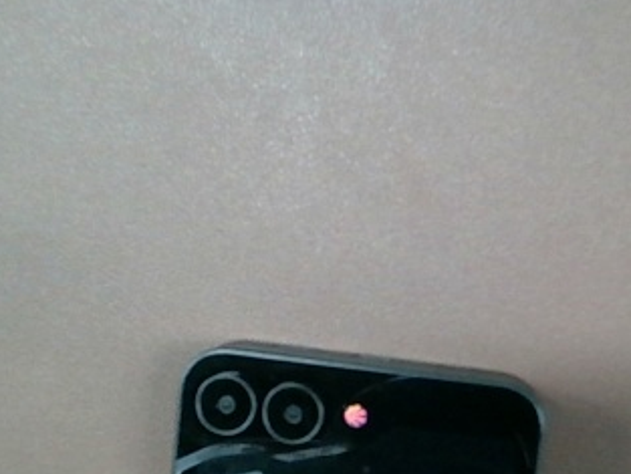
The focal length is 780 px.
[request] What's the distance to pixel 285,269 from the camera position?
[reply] Around 16.6 centimeters.
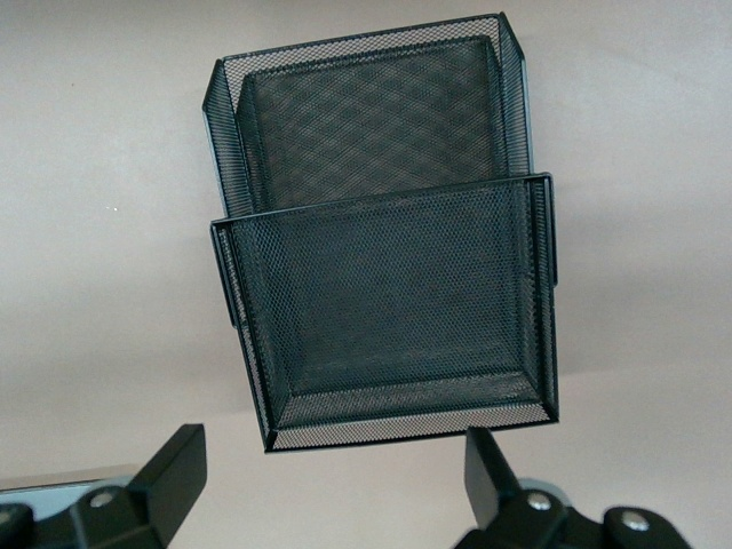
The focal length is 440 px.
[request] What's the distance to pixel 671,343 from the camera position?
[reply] Around 48.8 centimeters.
